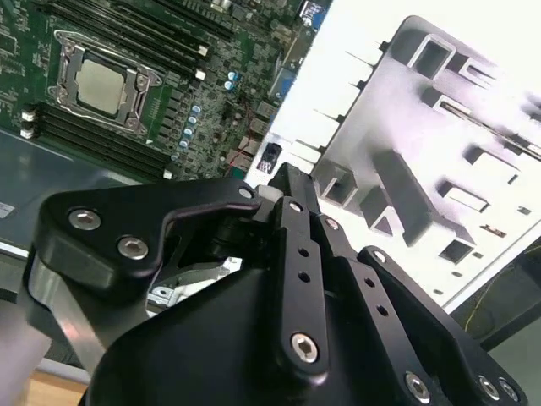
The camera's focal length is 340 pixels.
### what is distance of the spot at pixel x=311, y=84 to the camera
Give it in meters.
0.175 meters

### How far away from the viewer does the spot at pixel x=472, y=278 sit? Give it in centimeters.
46.9 centimeters

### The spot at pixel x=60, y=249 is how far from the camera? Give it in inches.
2.7 inches

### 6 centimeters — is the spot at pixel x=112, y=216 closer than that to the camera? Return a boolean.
false

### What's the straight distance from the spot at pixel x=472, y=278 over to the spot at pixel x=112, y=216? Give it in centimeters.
51.8 centimeters

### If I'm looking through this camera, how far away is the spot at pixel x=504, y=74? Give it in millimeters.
319 millimeters

